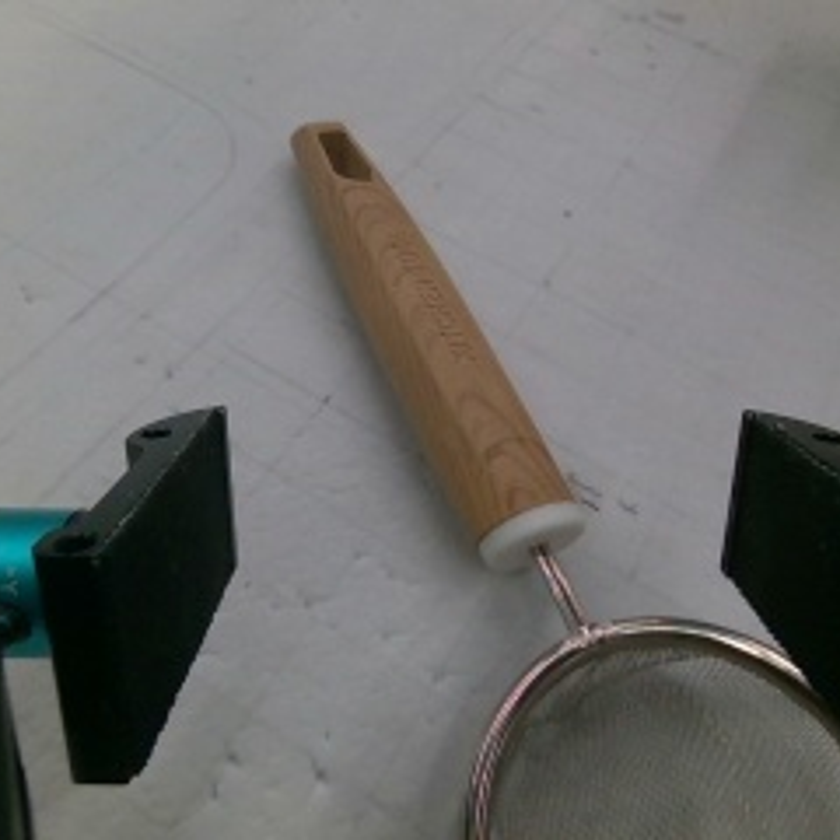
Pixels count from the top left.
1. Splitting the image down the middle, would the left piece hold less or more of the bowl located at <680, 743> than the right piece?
less
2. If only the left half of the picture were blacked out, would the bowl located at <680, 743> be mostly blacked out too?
no
